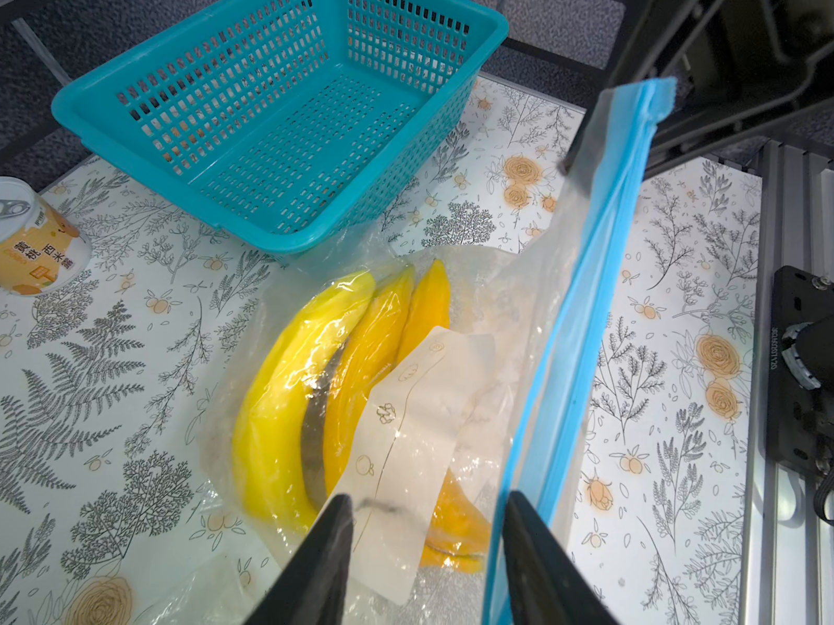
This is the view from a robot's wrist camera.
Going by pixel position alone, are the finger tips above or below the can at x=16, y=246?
Below.
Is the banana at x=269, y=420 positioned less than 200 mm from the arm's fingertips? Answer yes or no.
Yes.
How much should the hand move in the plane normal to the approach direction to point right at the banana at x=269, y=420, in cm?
left 8.9; down 5.7
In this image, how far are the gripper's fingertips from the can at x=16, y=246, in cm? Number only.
38.4
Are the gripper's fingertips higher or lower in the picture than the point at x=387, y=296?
Lower.
